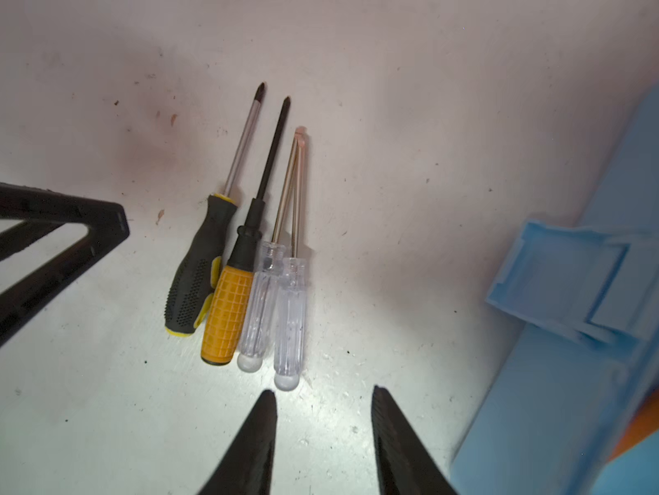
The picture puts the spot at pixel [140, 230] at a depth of 7.5in.
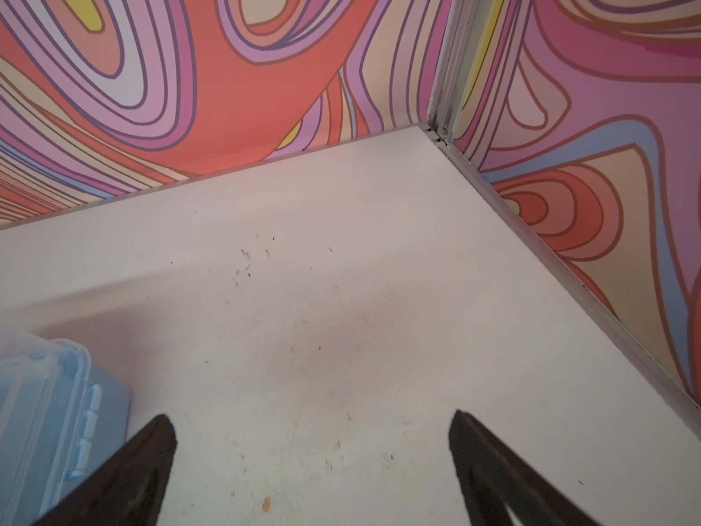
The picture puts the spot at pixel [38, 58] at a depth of 11.3in.
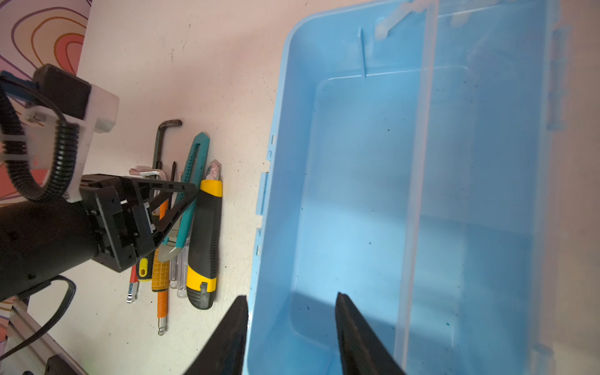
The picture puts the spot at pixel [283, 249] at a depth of 7.5in.
